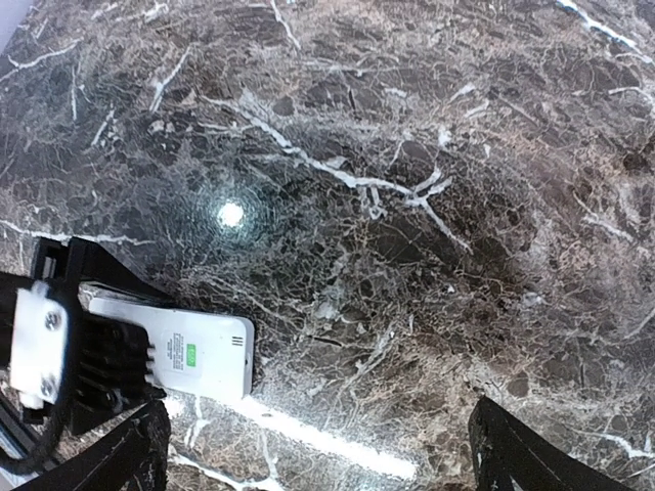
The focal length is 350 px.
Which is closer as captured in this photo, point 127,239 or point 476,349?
point 476,349

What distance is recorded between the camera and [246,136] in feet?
0.794

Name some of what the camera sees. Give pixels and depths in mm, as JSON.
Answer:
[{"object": "bright lamp glare", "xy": [231, 213], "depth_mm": 235}, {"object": "remote", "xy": [200, 356], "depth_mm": 206}]

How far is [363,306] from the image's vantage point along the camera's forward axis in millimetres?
211

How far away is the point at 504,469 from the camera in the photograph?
7.5 cm

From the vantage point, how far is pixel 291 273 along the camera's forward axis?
0.727 feet

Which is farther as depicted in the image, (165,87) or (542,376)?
(165,87)

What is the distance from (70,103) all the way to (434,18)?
14.50 inches

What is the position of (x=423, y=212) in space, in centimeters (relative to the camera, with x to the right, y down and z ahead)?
(6.6, -2.1, 21.2)

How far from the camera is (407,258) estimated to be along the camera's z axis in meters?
0.210

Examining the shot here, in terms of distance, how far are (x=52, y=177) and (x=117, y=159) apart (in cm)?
9.6

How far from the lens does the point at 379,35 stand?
0.774 ft

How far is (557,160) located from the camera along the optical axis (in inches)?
7.84

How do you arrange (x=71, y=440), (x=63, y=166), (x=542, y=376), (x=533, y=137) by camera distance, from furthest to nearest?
(x=63, y=166)
(x=71, y=440)
(x=533, y=137)
(x=542, y=376)

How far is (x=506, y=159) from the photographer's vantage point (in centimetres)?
20.6

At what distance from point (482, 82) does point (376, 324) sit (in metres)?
0.187

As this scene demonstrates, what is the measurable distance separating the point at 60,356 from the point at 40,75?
42.9 cm

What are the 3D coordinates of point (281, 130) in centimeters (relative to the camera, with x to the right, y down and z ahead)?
(-2.5, -8.2, 23.7)
